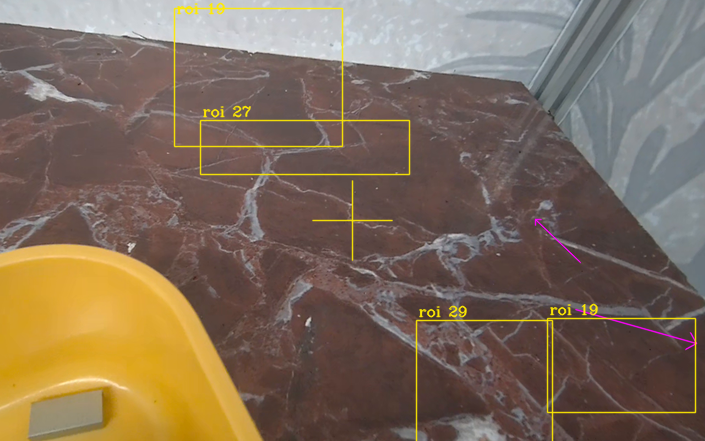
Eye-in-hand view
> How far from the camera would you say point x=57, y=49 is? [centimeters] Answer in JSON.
{"estimate_cm": 30.8}
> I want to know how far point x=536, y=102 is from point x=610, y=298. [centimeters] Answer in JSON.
{"estimate_cm": 22.5}
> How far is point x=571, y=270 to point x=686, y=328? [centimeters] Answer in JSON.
{"estimate_cm": 6.1}
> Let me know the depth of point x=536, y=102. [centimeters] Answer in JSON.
{"estimate_cm": 45.5}
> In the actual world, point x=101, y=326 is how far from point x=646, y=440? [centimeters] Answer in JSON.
{"estimate_cm": 24.6}
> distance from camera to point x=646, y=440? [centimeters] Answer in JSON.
{"estimate_cm": 22.5}
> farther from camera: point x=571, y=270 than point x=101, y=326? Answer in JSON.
{"estimate": true}
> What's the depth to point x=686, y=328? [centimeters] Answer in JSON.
{"estimate_cm": 28.7}
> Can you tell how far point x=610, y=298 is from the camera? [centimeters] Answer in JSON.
{"estimate_cm": 28.6}
